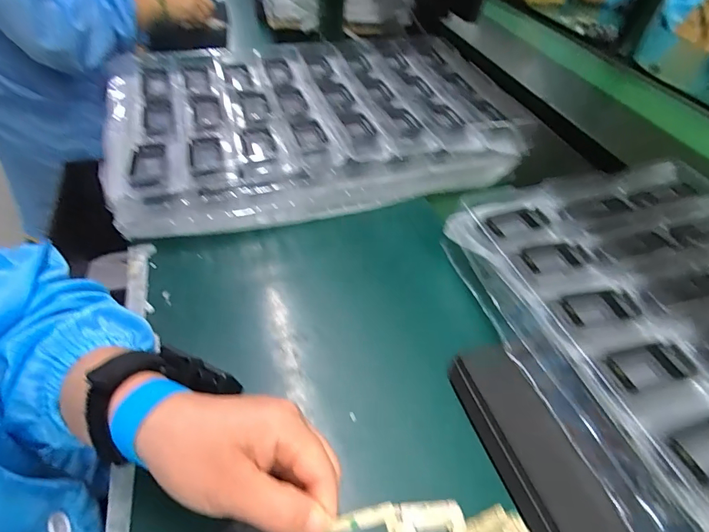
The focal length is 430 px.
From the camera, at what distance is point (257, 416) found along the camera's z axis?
22.9 centimetres

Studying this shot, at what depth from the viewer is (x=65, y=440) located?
0.916 ft

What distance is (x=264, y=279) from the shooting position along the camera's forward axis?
473 mm

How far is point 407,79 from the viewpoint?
0.64 metres

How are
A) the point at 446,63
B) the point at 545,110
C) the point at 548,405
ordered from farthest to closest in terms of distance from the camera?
the point at 545,110 → the point at 446,63 → the point at 548,405

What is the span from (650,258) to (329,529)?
14.89 inches

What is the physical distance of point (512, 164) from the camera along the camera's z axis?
0.57m

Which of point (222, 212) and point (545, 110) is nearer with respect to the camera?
point (222, 212)

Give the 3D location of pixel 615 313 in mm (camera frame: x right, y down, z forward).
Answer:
(219, 40, 361)

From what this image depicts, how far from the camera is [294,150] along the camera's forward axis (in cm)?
48.6

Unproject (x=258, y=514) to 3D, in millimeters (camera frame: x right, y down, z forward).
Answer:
(-48, 123, 212)

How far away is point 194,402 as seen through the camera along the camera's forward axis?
23.8 centimetres

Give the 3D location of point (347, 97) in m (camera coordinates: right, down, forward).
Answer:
(-0.009, -0.229, 0.583)

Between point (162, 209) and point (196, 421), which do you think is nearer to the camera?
point (196, 421)

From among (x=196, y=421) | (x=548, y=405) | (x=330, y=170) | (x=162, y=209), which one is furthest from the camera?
(x=330, y=170)

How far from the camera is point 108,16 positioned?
717mm

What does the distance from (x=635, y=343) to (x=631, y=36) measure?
93.7 centimetres

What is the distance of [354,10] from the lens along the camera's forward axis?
822mm

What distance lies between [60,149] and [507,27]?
0.98m

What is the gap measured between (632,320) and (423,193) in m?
0.29

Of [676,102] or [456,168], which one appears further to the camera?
[676,102]

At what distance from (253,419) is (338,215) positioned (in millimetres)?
333

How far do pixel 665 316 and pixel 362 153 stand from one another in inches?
13.22
